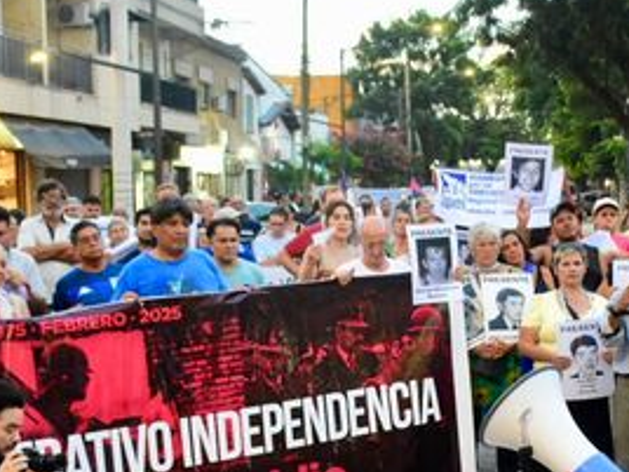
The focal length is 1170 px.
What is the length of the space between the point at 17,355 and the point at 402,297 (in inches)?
88.0

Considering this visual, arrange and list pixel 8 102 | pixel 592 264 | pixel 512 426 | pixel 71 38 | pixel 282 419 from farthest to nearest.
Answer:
1. pixel 71 38
2. pixel 8 102
3. pixel 592 264
4. pixel 282 419
5. pixel 512 426

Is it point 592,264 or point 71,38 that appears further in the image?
point 71,38

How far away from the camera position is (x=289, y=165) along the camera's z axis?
233ft

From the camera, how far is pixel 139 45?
4211 cm

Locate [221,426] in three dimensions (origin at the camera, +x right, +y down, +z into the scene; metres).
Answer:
(-0.49, 1.01, 6.21)

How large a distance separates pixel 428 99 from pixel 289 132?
972 cm

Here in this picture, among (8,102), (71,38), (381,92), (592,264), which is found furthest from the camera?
(381,92)

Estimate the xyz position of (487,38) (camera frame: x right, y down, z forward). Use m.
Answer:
(5.28, -6.02, 35.69)

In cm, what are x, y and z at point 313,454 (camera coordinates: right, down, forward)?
(-1, 121, 642)

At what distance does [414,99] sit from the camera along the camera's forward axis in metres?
79.6

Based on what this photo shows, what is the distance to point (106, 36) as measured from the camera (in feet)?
120

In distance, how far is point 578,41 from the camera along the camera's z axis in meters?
33.3

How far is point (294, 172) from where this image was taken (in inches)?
2722

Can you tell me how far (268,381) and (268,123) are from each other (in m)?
63.6

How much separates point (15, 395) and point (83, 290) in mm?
3386

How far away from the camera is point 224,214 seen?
304 inches

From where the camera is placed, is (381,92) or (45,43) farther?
(381,92)

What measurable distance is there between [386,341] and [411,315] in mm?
242

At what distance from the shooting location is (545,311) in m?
6.75

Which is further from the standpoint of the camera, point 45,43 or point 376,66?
point 376,66

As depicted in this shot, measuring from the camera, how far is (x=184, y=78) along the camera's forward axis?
48.7 metres

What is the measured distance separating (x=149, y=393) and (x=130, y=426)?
0.19 meters
